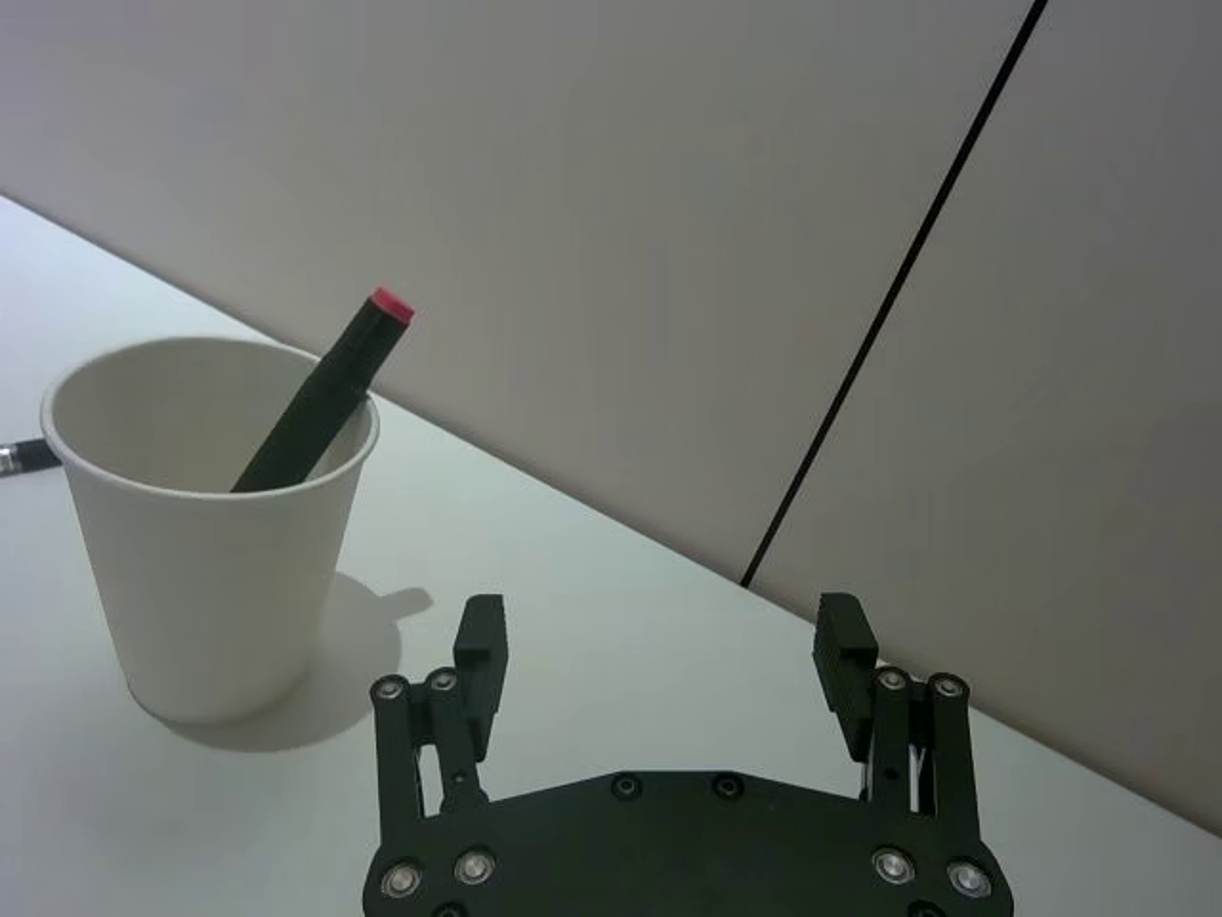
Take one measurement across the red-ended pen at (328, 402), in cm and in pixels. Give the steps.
Actual span ~ 1.7 cm
Opposite edges: (302, 384), (349, 417)
Span in the image = sqrt((349 - 302)**2 + (417 - 384)**2) = 57 px
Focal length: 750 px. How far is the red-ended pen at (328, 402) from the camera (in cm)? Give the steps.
Depth = focal length * actual span / span in the image = 750 * 1.7 / 57 = 22.4 cm
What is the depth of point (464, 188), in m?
0.38
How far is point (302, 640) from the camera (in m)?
0.26
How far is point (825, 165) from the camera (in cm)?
31.3
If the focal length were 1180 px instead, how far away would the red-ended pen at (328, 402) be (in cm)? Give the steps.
Depth = focal length * actual span / span in the image = 1180 * 1.7 / 57 = 35.2 cm
